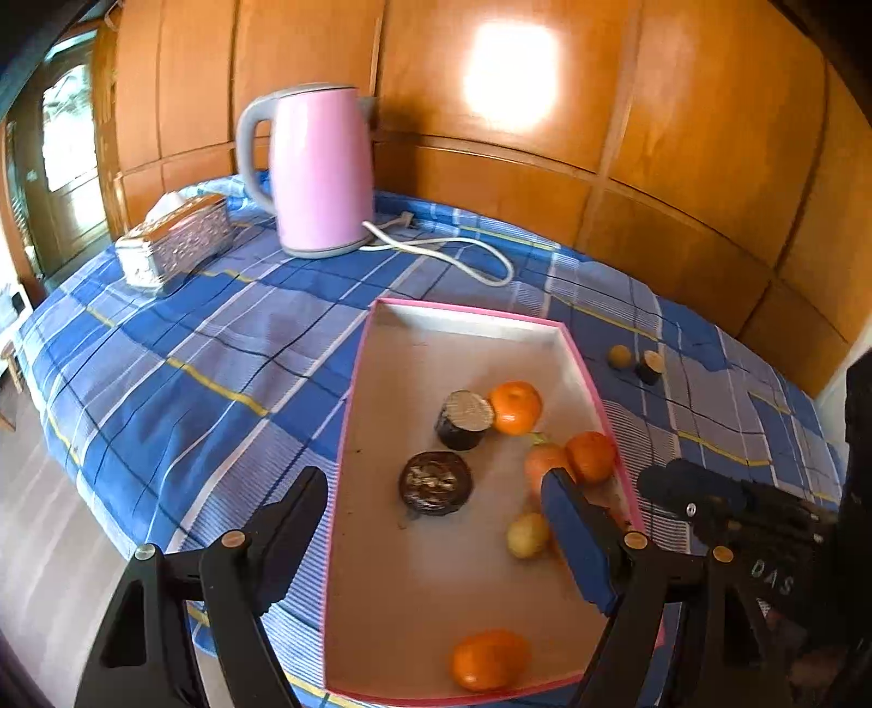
The vertical direction in the picture that takes the pink-edged tray located at (x=410, y=589) to the pink kettle is up.
Carrying the tomato located at (x=516, y=402) to the pink kettle means a horizontal move to the left in the frame.
Sliding the pink kettle over to the dark round fruit located at (x=434, y=480) would move it in the image in this vertical direction: down.
Pushing the pink kettle to the pink-edged tray located at (x=410, y=589) moves it, in depth from the camera, closer
In image terms, the vertical direction the tomato located at (x=516, y=402) must move to reach the pink kettle is up.
Against the dark round fruit located at (x=434, y=480), in depth from the camera, the pink kettle is farther.
